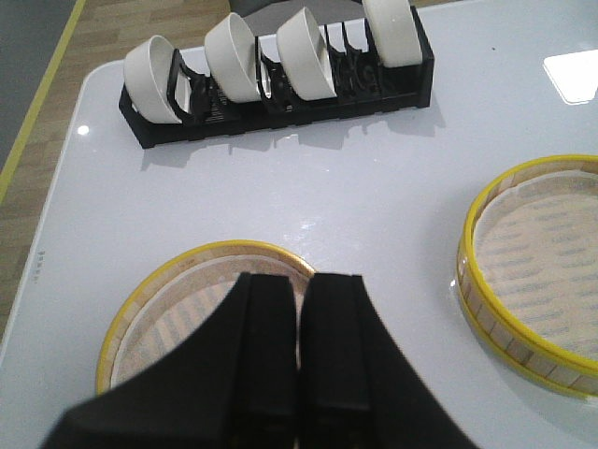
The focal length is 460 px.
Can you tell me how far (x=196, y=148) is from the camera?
0.637 metres

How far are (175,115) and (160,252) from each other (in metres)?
0.188

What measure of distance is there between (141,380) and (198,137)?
1.954 feet

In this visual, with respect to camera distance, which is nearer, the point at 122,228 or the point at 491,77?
the point at 122,228

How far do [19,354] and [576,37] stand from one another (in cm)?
81.7

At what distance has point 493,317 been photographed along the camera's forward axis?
386mm

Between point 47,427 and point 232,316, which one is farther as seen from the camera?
point 47,427

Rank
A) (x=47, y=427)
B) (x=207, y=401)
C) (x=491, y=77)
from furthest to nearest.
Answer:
(x=491, y=77) → (x=47, y=427) → (x=207, y=401)

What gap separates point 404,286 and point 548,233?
0.486 ft

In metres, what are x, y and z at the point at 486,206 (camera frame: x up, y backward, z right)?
(-0.003, -0.458, 0.185)

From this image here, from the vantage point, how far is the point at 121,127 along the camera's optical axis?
2.244 ft

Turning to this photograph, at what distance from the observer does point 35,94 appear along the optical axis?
2165mm

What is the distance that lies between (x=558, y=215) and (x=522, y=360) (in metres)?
0.156

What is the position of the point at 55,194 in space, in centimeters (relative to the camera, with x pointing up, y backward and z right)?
(1.3, -61.9, -32.7)

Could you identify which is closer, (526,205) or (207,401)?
(207,401)

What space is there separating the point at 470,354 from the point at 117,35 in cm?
253.3

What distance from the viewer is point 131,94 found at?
1.929ft

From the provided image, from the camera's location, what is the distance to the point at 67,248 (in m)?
0.561

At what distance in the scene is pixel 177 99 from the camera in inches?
24.65

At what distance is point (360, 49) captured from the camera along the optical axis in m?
0.719

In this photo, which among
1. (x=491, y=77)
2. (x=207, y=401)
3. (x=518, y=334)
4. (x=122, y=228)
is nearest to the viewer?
(x=207, y=401)

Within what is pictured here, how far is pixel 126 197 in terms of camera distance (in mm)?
598

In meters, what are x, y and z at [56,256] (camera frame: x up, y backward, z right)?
(-0.064, -0.556, -0.293)
